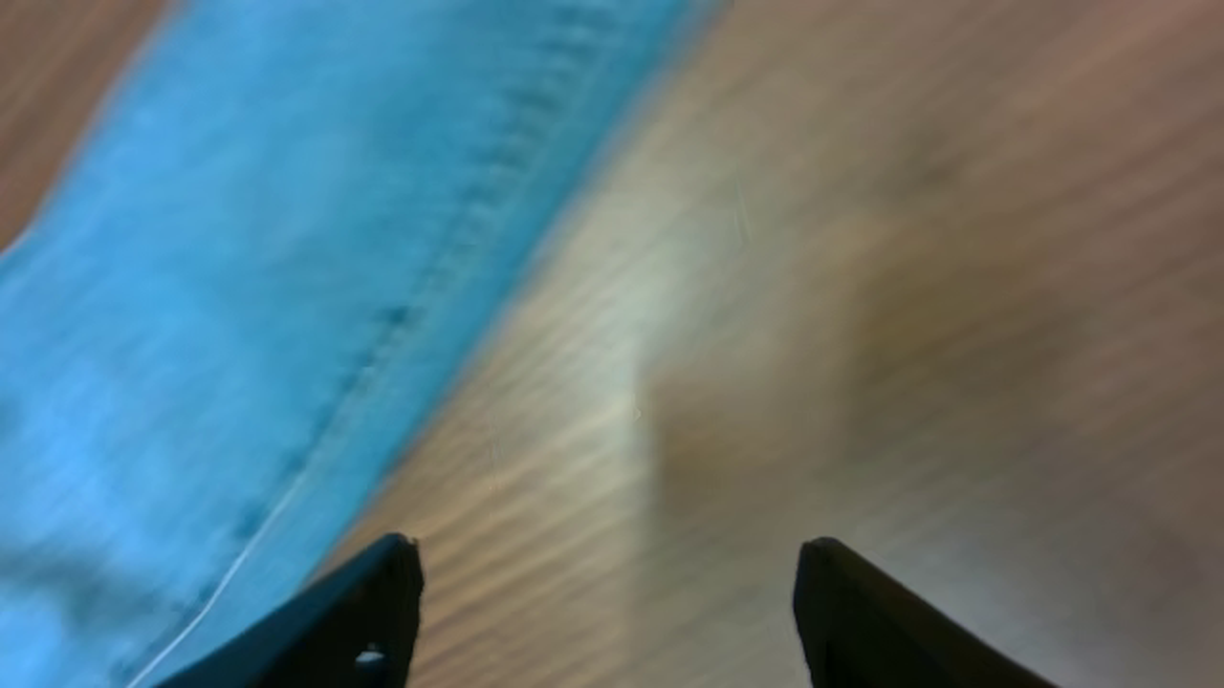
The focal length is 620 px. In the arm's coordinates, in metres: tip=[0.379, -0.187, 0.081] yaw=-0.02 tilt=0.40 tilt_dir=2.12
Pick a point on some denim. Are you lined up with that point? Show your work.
Denim: at (264, 264)
Going straight down, the gripper lands at: (674, 435)
Offset right in the image ~ -0.141 m
Offset up in the image ~ 0.049 m
Image right, in the arm's axes = (cos(yaw), sin(yaw)) = (cos(-0.02), sin(-0.02)) = (1.000, -0.020)
Image up, in the arm's axes = (-sin(yaw), cos(yaw)) = (0.020, 1.000)
Move = offset right * image right + offset up * image up = -0.141 * (1.000, -0.020) + 0.049 * (0.020, 1.000) = (-0.140, 0.052) m
Goal = tip + move = (0.379, -0.187) + (-0.140, 0.052) = (0.239, -0.135) m
Length of the move = sqrt((-0.140)**2 + 0.052**2) = 0.149 m
Lined up (within 0.02 m)? 0.149 >= 0.02, so no
